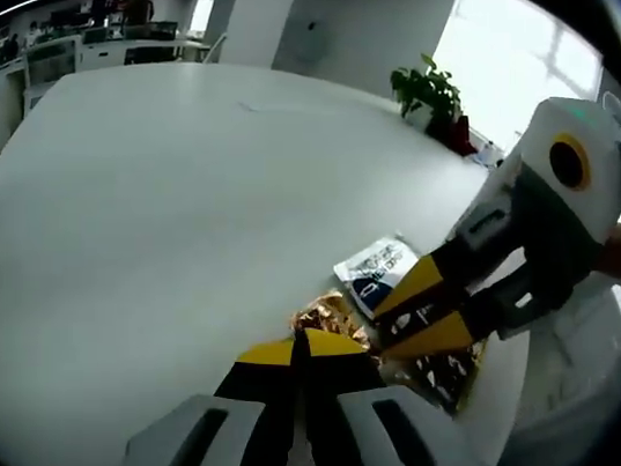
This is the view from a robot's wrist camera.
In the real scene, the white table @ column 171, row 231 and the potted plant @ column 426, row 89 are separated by 42.9 in, point to point.
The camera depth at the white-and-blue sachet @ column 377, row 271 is 7.6 in.
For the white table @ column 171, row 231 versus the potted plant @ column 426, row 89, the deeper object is the potted plant.
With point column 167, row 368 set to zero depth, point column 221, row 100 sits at 11.9 in.
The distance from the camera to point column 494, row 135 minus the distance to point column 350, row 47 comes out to -22.5 in.
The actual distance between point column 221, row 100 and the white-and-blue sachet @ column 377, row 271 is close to 16.4 in.
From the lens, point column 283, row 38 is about 109.4 in away.
